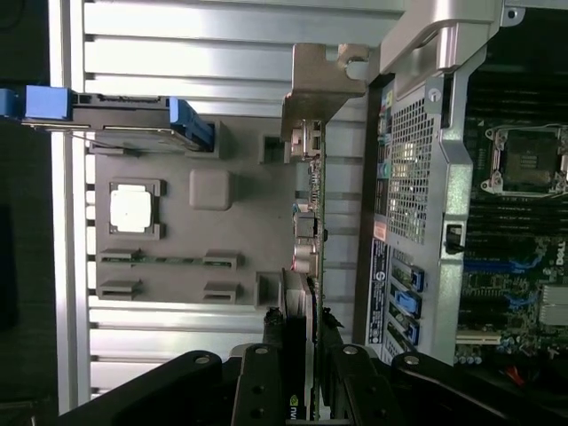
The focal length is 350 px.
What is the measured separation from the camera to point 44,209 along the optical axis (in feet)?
4.123

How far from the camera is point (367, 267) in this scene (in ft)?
1.265

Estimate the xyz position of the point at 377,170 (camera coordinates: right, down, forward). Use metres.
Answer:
(0.100, -0.049, 0.372)

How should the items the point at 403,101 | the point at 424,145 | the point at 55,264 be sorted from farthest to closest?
1. the point at 55,264
2. the point at 403,101
3. the point at 424,145

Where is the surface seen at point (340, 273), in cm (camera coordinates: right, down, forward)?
(6.6, 6.5, 40.2)

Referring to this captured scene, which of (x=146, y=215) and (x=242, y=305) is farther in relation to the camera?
(x=242, y=305)

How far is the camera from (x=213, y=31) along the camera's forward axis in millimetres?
373

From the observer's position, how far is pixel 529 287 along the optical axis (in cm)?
38.8

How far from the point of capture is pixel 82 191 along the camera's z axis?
384 millimetres

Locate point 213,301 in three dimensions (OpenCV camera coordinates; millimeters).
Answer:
(-74, 89, 371)

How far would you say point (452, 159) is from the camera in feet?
0.740

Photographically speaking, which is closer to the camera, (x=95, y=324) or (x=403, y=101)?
(x=403, y=101)

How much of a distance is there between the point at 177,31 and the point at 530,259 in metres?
0.460

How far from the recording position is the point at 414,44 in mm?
255

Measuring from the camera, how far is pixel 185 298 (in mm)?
392

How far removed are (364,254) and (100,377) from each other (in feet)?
1.112

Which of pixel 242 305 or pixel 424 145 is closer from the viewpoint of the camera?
pixel 424 145

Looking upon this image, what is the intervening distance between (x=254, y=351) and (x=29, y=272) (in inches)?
59.11

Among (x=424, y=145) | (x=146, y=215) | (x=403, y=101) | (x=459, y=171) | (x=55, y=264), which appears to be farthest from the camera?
(x=55, y=264)

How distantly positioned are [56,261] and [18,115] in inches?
8.60

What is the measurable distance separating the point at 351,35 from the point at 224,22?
0.448 feet

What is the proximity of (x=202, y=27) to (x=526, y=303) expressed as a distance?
1.538 ft

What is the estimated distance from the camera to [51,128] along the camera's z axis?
23.8cm
